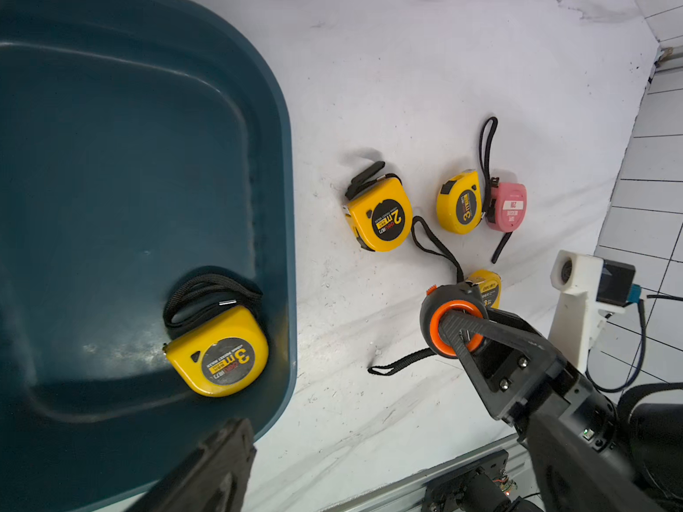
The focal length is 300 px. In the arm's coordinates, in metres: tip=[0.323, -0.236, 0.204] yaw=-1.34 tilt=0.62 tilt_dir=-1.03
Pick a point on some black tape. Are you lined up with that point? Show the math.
Black tape: at (430, 316)
Going straight down, the gripper lands at: (252, 270)
Offset right in the image ≈ 0.118 m
Offset up in the image ≈ -0.037 m
Image right, in the arm's axes = (cos(yaw), sin(yaw)) = (cos(-1.34), sin(-1.34)) = (0.229, -0.973)
Image up, in the arm's axes = (-sin(yaw), cos(yaw)) = (0.973, 0.229)
Move = offset right × image right + offset up × image up = 0.118 × (0.229, -0.973) + (-0.037) × (0.973, 0.229) = (-0.009, -0.123) m
New position = tip + move = (0.323, -0.236) + (-0.009, -0.123) = (0.314, -0.359) m
Length of the move = √((-0.009)² + (-0.123)²) = 0.123 m
Lined up (within 0.02 m)? 0.123 ≥ 0.02, so no
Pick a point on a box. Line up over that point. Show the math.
Box: at (82, 178)
Going straight down, the gripper lands at: (252, 270)
Offset right in the image ≈ -0.086 m
Offset up in the image ≈ 0.068 m
Image right, in the arm's axes = (cos(yaw), sin(yaw)) = (cos(-1.34), sin(-1.34)) = (0.229, -0.973)
Image up, in the arm's axes = (-sin(yaw), cos(yaw)) = (0.973, 0.229)
Move = offset right × image right + offset up × image up = -0.086 × (0.229, -0.973) + 0.068 × (0.973, 0.229) = (0.046, 0.099) m
New position = tip + move = (0.323, -0.236) + (0.046, 0.099) = (0.369, -0.137) m
Length of the move = √(0.046² + 0.099²) = 0.109 m
Lined up already (within 0.02 m)? 0.109 ≥ 0.02, so no
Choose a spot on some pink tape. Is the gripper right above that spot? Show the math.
Pink tape: at (508, 208)
Going straight down, the gripper lands at: (252, 270)
Offset right in the image ≈ 0.298 m
Offset up in the image ≈ 0.027 m
Image right, in the arm's axes = (cos(yaw), sin(yaw)) = (cos(-1.34), sin(-1.34)) = (0.229, -0.973)
Image up, in the arm's axes = (-sin(yaw), cos(yaw)) = (0.973, 0.229)
Move = offset right × image right + offset up × image up = 0.298 × (0.229, -0.973) + 0.027 × (0.973, 0.229) = (0.095, -0.284) m
New position = tip + move = (0.323, -0.236) + (0.095, -0.284) = (0.418, -0.520) m
Length of the move = √(0.095² + (-0.284)²) = 0.299 m
Lined up (within 0.02 m)? 0.299 ≥ 0.02, so no
